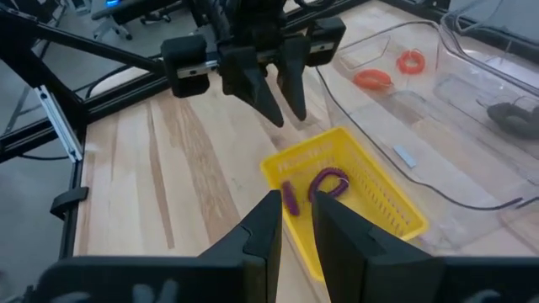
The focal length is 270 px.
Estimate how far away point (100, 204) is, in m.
0.421
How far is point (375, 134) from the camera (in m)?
0.387
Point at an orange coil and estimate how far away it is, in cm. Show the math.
Position in the image: (413, 55)
Opposite edges: (397, 62), (425, 62)
Size in pixels = 425 - 397 = 28 px
Actual size ~ 4.5 cm
Distance = focal length * actual size / size in pixels = 270 * 4.5 / 28 = 43.4 cm
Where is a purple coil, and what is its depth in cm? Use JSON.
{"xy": [330, 171], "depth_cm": 35.3}
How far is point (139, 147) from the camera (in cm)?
49.0
